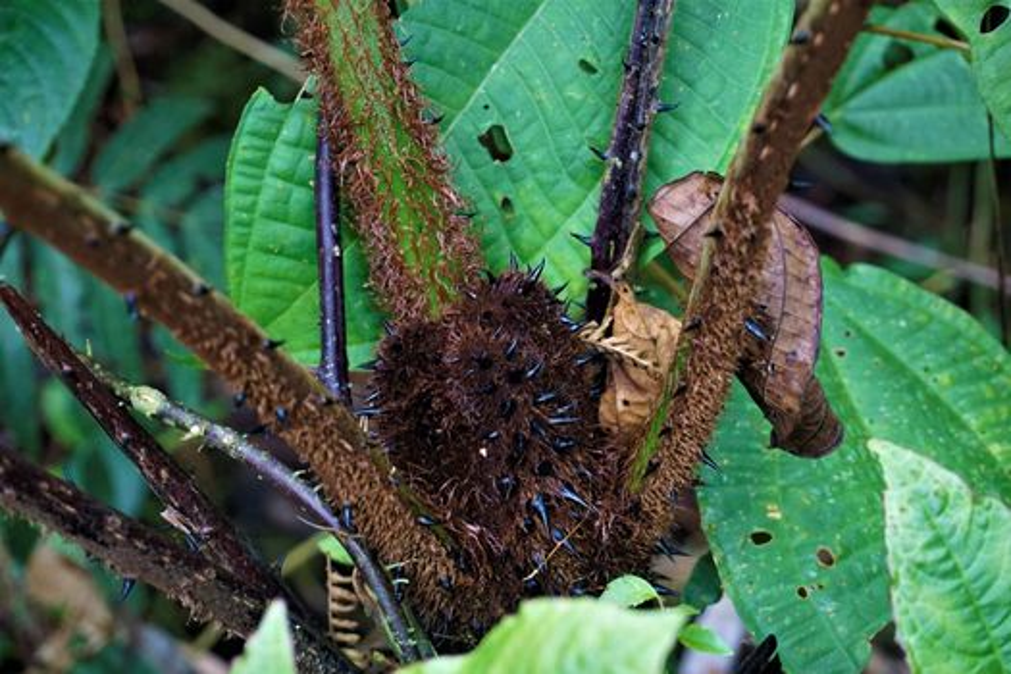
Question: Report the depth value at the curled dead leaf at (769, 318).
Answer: 483mm

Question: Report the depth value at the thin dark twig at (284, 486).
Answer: 501mm

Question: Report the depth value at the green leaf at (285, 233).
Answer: 545mm

